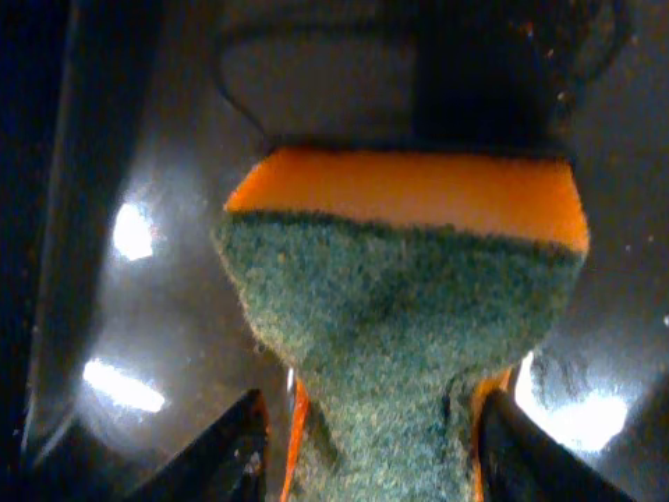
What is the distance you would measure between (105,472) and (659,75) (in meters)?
0.20

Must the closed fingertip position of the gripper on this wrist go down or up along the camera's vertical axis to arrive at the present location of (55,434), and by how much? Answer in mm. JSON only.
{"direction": "down", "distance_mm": 30}

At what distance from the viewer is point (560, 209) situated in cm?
6.5

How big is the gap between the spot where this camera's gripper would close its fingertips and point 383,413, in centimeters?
1.4

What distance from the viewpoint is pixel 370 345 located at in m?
0.07

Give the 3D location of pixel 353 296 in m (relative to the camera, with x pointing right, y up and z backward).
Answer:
(0.003, -0.007, -0.070)

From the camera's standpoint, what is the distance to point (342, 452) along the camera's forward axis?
90 mm

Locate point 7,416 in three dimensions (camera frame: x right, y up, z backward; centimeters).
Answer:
(-10.3, -5.2, -15.2)

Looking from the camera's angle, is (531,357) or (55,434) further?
(55,434)

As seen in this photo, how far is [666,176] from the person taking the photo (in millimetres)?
78

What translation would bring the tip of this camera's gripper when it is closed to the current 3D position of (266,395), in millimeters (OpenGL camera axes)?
(-27, -7, -37)

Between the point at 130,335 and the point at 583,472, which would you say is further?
the point at 130,335

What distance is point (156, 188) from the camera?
0.11 metres

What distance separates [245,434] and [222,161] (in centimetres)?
5.7

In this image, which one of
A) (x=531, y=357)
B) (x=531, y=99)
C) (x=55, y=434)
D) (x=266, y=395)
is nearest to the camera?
(x=531, y=99)

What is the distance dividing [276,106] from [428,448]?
7.3cm

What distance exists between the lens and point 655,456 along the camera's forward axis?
4.18 inches

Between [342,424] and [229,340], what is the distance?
0.05m

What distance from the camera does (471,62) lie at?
0.08 m

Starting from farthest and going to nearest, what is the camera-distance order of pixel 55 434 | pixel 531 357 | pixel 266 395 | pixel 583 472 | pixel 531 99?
pixel 55 434, pixel 266 395, pixel 531 357, pixel 531 99, pixel 583 472

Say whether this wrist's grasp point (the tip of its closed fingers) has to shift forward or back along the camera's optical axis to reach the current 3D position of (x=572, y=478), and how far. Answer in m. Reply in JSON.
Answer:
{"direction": "back", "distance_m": 0.038}

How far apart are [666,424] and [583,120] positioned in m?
0.08

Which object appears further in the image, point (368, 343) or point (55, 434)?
point (55, 434)

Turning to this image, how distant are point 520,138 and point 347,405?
59 mm

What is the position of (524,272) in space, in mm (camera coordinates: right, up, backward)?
(27, -3, -61)

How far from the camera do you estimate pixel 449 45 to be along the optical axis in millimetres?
79

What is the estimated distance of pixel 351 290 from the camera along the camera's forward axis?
0.07 meters
